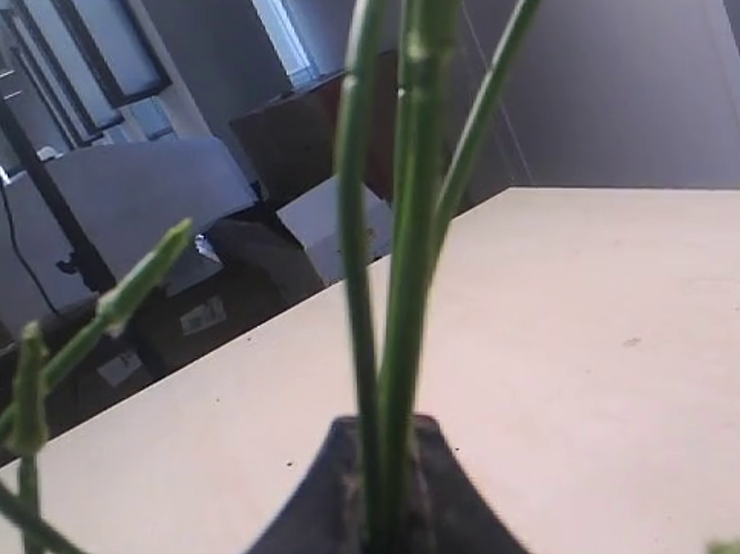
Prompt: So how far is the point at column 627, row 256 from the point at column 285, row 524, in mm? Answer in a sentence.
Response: Measured point to point, the point at column 627, row 256 and the point at column 285, row 524 are 504 millimetres apart.

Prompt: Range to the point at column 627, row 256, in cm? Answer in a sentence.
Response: From the viewpoint of this photo, the point at column 627, row 256 is 54.6 centimetres away.

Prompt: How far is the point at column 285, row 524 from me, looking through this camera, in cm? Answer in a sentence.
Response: The camera is separated from the point at column 285, row 524 by 8.4 centimetres.

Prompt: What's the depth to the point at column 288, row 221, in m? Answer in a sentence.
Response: Looking through the camera, the point at column 288, row 221 is about 1.483 metres away.

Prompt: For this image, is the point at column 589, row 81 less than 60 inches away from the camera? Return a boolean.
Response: true

